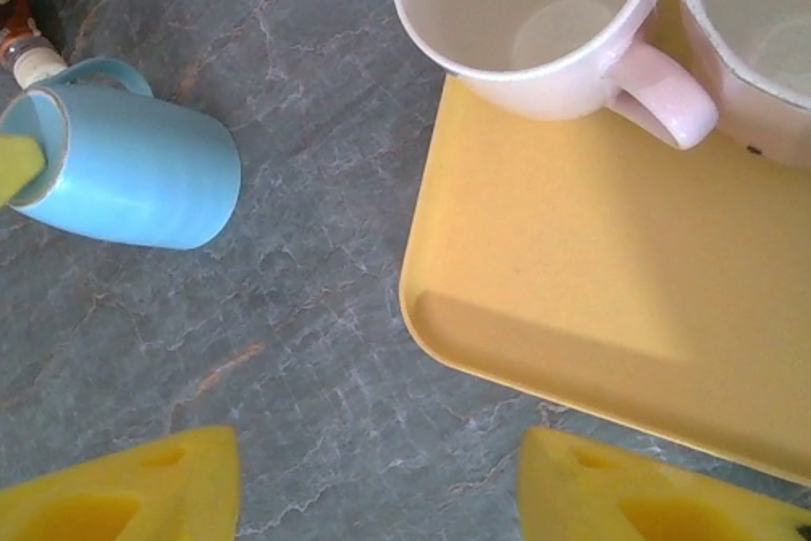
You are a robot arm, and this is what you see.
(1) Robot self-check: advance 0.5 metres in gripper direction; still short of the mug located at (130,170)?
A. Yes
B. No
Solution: B
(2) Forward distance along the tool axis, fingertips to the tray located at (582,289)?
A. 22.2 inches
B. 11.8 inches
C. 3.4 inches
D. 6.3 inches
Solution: D
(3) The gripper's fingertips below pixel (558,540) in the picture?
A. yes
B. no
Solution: B
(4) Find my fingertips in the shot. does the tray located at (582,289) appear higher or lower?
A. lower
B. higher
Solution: B
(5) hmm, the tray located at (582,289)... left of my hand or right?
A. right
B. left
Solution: A
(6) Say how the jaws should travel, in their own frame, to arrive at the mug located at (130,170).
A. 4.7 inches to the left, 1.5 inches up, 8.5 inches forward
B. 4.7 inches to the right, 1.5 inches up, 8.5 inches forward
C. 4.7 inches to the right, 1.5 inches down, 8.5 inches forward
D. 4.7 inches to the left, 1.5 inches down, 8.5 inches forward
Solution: D
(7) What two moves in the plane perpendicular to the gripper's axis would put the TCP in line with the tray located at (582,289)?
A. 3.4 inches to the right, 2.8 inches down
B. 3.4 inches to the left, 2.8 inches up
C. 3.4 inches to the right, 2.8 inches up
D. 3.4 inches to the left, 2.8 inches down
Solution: A
